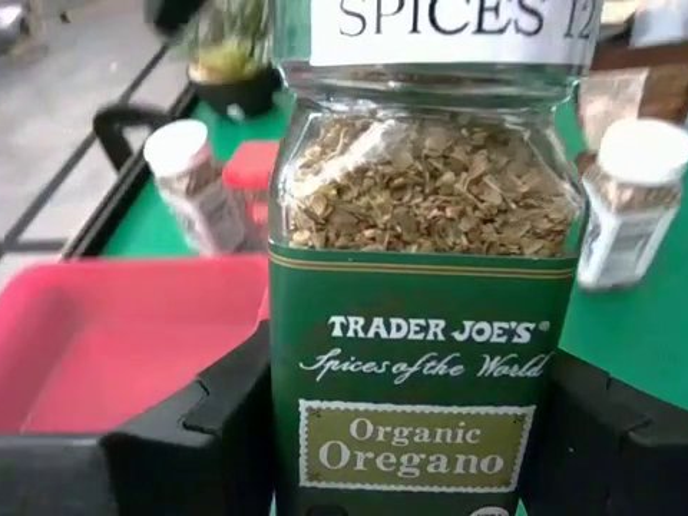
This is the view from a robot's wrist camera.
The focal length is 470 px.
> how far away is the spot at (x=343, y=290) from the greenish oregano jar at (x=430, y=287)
Roughly 1.1 centimetres
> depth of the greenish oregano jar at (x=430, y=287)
Roughly 6.0 centimetres
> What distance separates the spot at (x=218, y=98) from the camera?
Roughly 53.2 centimetres
